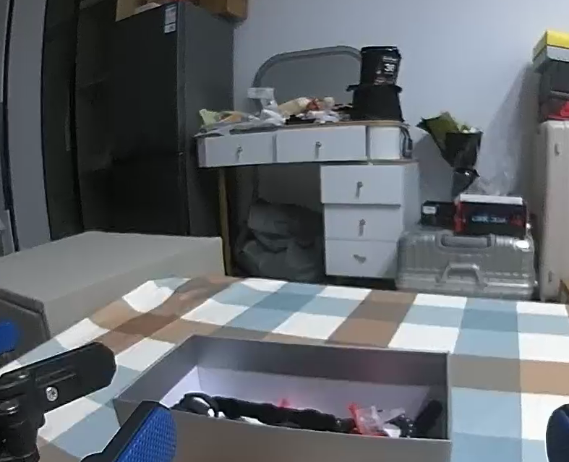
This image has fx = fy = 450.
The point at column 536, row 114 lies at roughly 1.8 meters from the camera.
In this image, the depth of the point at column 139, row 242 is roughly 0.8 meters.
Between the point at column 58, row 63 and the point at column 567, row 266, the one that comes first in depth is the point at column 567, row 266.
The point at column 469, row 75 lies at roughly 1.9 meters from the camera.
